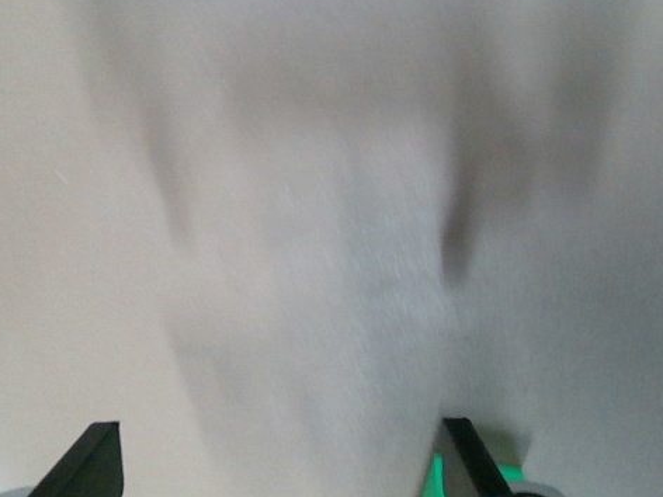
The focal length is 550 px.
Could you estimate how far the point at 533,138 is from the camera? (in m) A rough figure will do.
Roughly 0.16 m

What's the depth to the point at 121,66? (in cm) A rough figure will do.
Roughly 17 cm

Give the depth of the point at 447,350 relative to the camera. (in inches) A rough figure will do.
Roughly 8 in

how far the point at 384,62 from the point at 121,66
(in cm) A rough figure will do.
Roughly 8 cm

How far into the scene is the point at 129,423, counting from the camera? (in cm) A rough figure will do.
Roughly 23 cm

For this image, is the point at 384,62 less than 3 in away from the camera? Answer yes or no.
No

